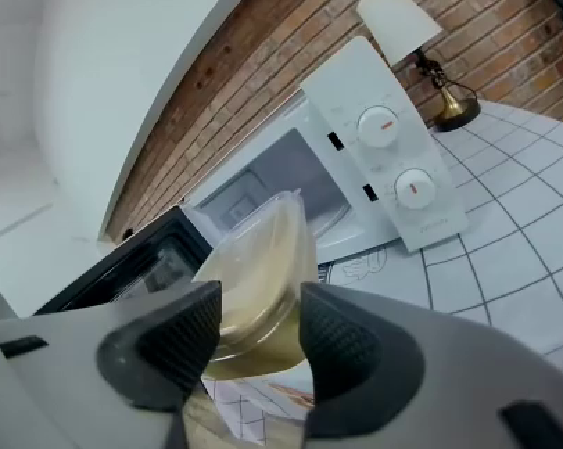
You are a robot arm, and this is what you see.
Q1. From the camera, how far is the surface at x=323, y=162 in m?
A1. Around 0.260 m.

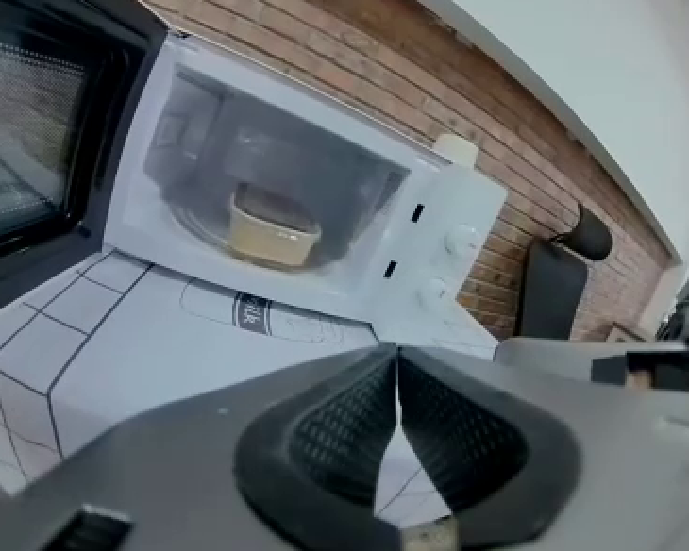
Q2. From the camera, how far is the surface at x=136, y=204 in m?
A2. Around 0.281 m.

